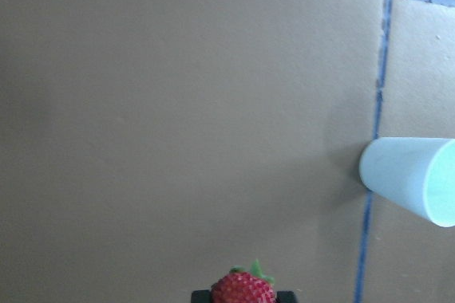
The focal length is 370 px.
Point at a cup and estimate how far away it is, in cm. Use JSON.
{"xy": [423, 175], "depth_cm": 31.8}
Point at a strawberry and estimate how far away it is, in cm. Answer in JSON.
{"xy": [241, 286], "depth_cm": 14.8}
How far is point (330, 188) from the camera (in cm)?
36.2
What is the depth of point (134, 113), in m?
0.286
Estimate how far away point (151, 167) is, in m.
0.294
